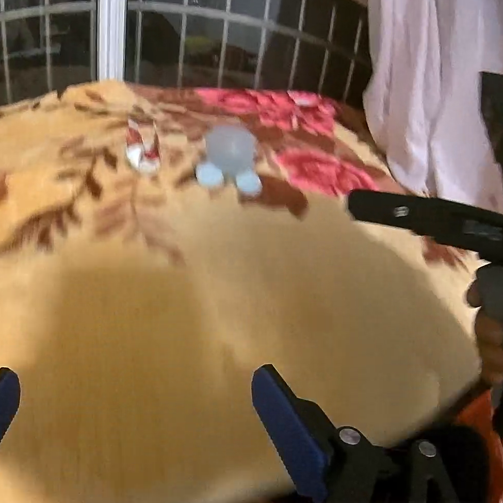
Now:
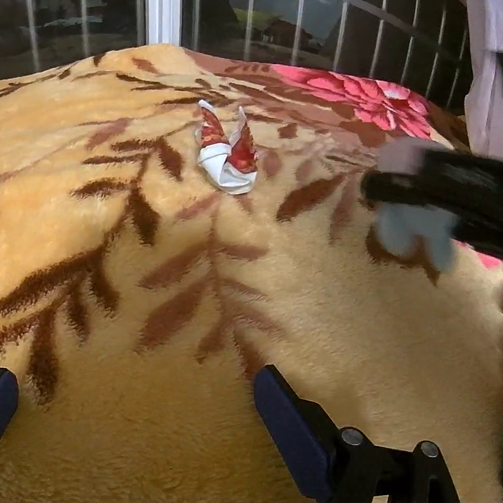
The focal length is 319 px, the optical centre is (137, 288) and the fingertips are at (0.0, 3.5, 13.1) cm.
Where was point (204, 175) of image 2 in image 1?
[129, 166]
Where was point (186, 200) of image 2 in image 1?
[119, 181]
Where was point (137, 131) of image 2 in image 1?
[90, 143]
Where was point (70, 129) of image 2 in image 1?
[46, 143]
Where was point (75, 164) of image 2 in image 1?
[52, 162]
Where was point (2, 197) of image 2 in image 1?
[10, 181]
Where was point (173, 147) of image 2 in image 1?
[113, 152]
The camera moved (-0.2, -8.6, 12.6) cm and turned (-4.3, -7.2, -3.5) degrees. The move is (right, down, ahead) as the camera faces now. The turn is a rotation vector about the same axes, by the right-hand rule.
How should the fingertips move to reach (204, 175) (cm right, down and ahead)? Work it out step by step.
In image 1: (129, 166)
Lens distortion: too large to triangulate
Depth ≈ 20.8 cm
Right of the camera ≈ 4.6 cm
Down from the camera ≈ -7.8 cm
Offset = (right, down, depth) - fingertips = (4.6, -7.8, 20.8) - (0.0, 3.5, 13.1) = (4.6, -11.3, 7.7) cm
Between the fingers? no
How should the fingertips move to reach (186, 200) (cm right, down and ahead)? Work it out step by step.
In image 1: (119, 181)
Lens distortion: too large to triangulate
Depth ≈ 19.1 cm
Right of the camera = (x - centre x) * depth / focal length = (186 - 137) * 19.1 / 319 = 2.9 cm
Down from the camera = (y - centre y) * depth / focal length = (200 - 288) * 19.1 / 319 = -5.3 cm
Offset = (right, down, depth) - fingertips = (2.9, -5.3, 19.1) - (0.0, 3.5, 13.1) = (2.9, -8.8, 6.0) cm
Between the fingers? no
